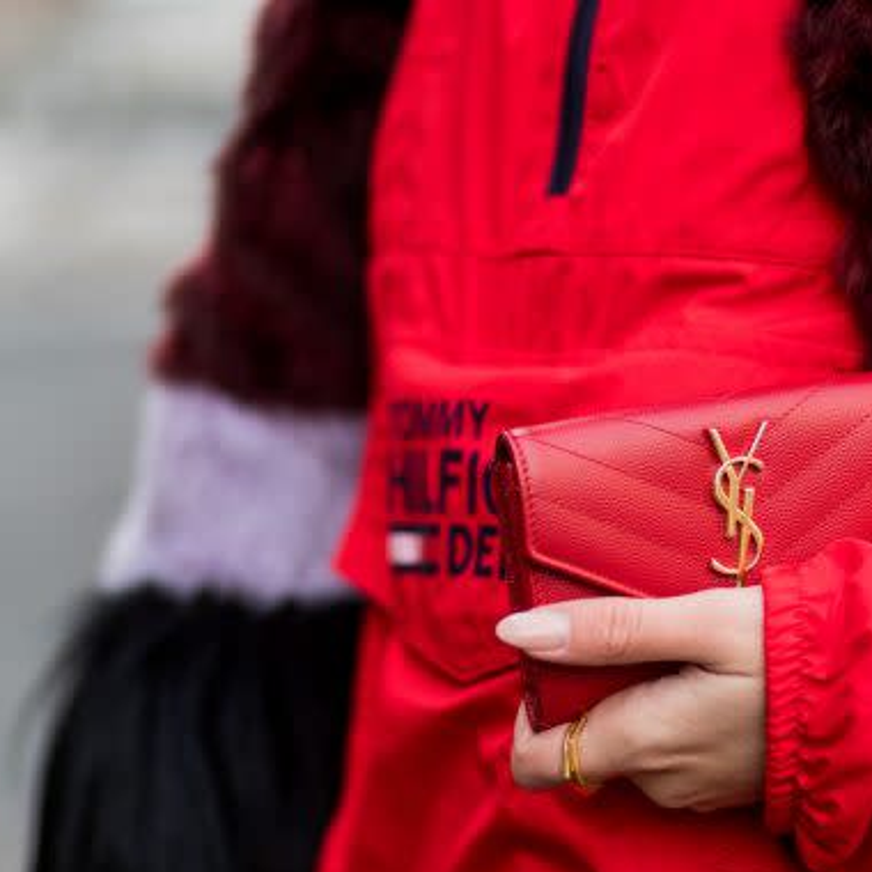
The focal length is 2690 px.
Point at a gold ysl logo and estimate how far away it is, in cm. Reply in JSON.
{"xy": [737, 505], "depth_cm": 80.8}
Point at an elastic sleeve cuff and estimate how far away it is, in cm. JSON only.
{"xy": [788, 687], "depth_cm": 78.0}
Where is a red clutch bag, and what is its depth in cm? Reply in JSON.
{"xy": [710, 501], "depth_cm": 80.9}
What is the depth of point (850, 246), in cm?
83.6
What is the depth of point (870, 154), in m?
0.823
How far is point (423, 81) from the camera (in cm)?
93.8
